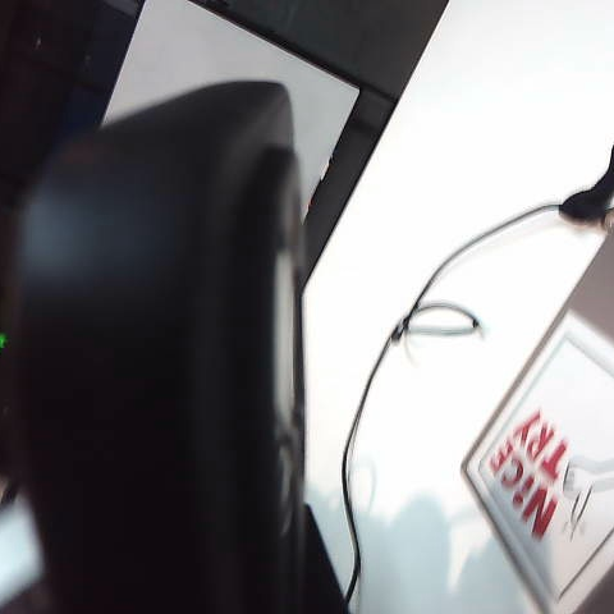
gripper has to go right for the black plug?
Yes.
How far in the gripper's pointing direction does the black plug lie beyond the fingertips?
22.0 centimeters forward.
